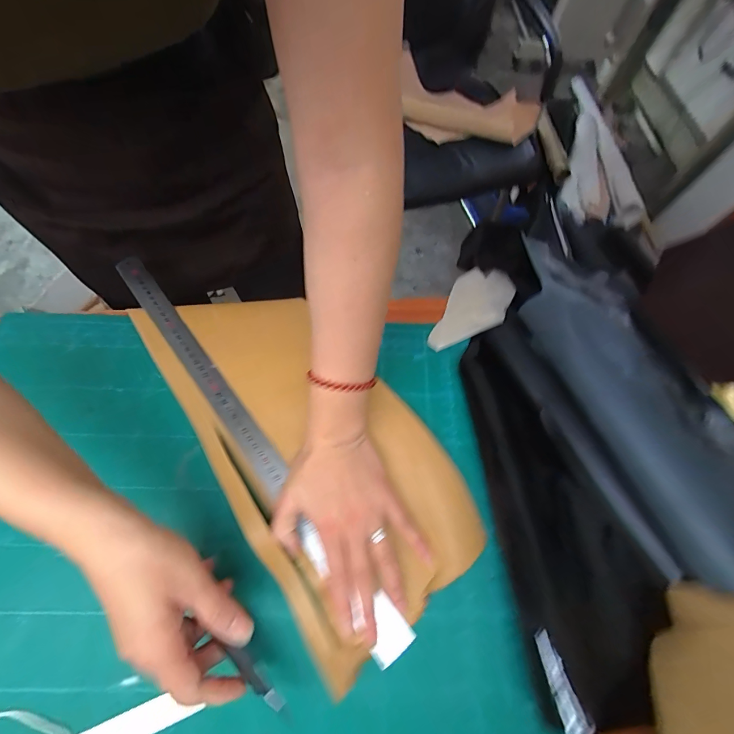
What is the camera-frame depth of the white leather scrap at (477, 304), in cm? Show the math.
Opposite edges: (478, 267), (436, 352)
True span across the view ≈ 11.3 cm
Span in pixels = √((478 - 436)² + (352 - 267)²) = 95 px
Focal length ≈ 350 px
Distance from the camera = focal length × true span / span in pixels = 350 × 11.3 / 95 = 41.6 cm
